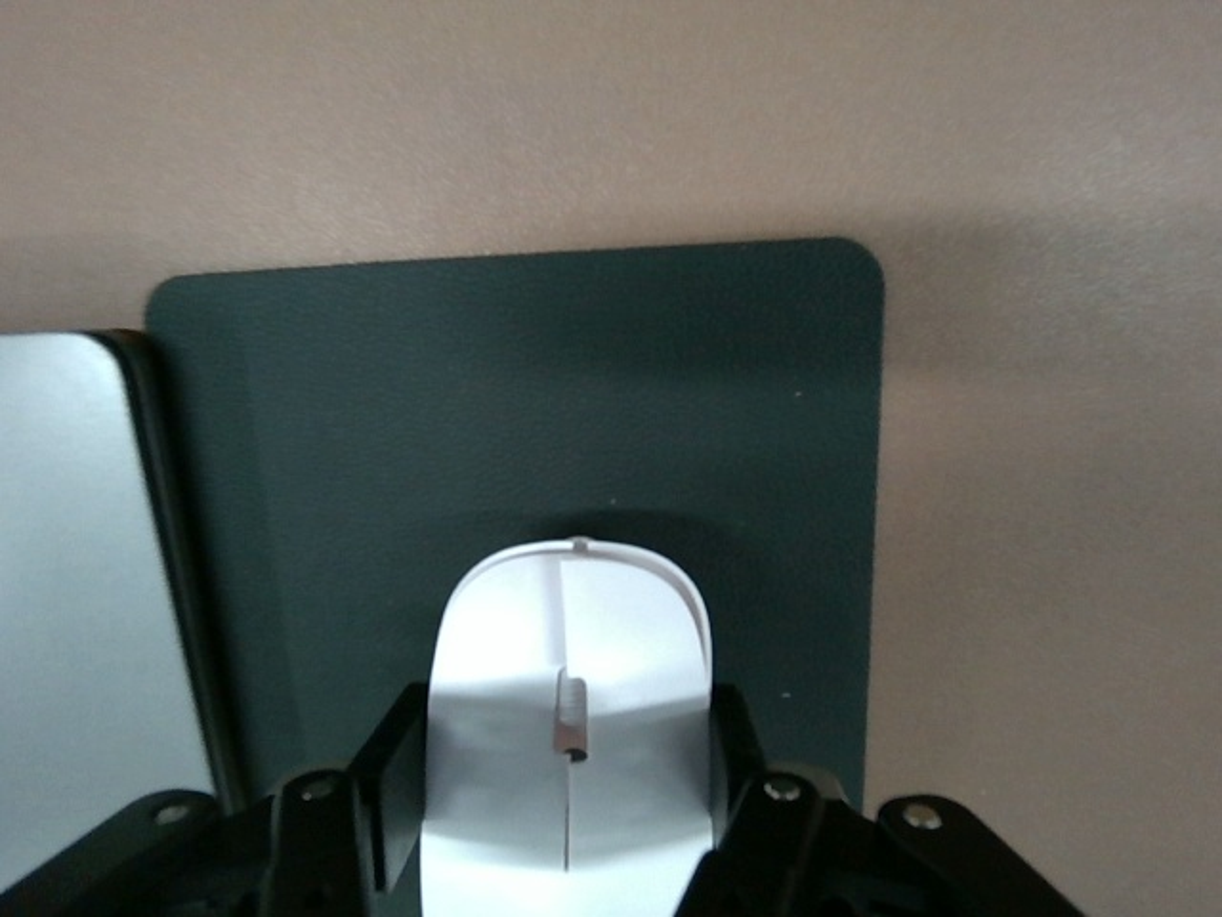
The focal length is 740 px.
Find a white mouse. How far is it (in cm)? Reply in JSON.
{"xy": [568, 717], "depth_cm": 13.7}
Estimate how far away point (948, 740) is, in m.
0.181
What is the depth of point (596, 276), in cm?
15.6
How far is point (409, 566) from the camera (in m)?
0.174
